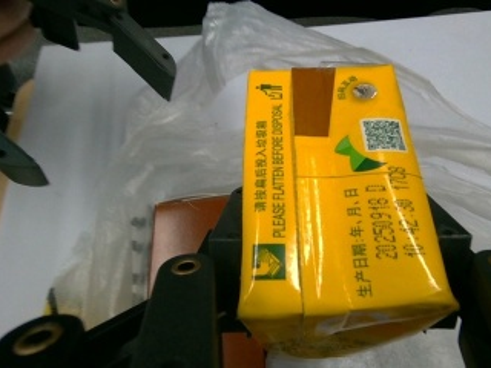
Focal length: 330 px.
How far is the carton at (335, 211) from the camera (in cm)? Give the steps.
Physical span ≈ 3.6 cm
Endpoints: (243, 215), (430, 207)
Apparent span = √((430 − 243)² + (215 − 207)²) = 187 px
Distance = focal length × physical span / apparent span = 330 × 3.6 / 187 = 6.4 cm
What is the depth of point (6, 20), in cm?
16.6
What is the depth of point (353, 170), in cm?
6.7
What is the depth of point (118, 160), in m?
0.176
